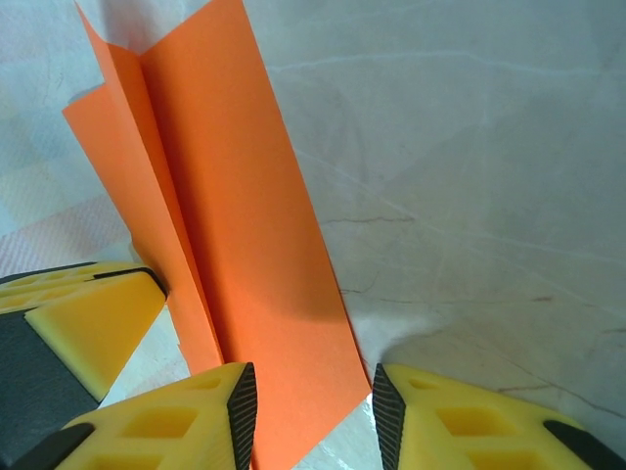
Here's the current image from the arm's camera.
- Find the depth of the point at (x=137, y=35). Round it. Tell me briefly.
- I'd estimate 9 cm.
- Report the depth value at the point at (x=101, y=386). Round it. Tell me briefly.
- It's roughly 12 cm from the lens.
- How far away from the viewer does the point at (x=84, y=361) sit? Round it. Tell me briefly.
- Somewhere near 12 cm.
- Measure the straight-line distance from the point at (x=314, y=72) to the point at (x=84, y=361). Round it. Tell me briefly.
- About 11 cm apart.
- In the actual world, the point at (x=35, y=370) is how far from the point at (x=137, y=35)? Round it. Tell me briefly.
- About 10 cm apart.
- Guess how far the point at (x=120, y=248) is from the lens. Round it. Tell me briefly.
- 16 cm.
